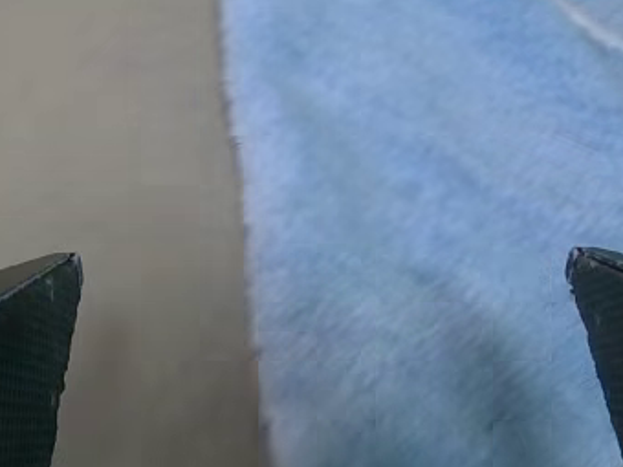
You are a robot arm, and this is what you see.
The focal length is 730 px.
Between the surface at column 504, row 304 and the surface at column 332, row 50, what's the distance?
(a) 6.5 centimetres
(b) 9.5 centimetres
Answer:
(b) 9.5 centimetres
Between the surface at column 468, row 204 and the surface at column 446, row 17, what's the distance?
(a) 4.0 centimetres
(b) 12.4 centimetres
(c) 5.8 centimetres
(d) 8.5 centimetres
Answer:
(d) 8.5 centimetres
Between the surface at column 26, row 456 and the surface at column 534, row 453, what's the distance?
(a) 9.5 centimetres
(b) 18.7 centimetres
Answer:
(a) 9.5 centimetres
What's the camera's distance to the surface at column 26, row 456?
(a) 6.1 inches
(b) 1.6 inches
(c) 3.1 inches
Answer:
(c) 3.1 inches
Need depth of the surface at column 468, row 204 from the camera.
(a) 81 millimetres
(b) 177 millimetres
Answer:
(b) 177 millimetres
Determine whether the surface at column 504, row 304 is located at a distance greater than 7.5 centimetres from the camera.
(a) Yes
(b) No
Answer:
(a) Yes
